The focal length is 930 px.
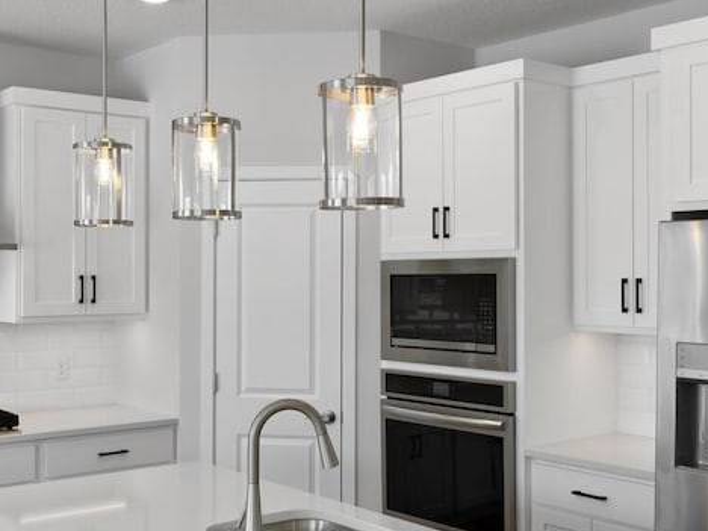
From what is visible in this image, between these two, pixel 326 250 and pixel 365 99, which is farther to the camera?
pixel 326 250

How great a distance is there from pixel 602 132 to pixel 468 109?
53 centimetres

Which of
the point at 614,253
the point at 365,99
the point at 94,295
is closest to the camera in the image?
the point at 365,99

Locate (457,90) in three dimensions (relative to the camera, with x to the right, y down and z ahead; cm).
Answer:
(42, -71, 384)

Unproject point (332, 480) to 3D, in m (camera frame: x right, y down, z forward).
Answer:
(-0.10, 0.98, 4.22)

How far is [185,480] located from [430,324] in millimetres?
1385

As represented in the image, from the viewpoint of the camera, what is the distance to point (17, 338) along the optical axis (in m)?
4.48

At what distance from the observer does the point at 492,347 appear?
369cm

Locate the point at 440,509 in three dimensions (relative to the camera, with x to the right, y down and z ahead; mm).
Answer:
(361, 1013, 3871)

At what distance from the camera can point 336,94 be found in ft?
5.74

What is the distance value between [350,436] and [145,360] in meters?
1.12

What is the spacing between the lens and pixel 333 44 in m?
4.32

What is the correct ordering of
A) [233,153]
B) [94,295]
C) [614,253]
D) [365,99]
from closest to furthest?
[365,99] → [233,153] → [614,253] → [94,295]

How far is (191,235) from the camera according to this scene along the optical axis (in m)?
4.33

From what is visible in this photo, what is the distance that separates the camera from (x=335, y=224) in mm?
4207

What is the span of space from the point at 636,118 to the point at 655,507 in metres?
1.45

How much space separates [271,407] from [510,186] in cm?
186

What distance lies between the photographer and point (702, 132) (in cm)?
306

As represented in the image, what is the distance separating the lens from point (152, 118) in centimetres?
459

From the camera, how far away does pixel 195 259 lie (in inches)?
171

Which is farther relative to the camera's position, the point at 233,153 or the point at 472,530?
the point at 472,530

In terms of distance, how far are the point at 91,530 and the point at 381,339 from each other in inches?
77.8
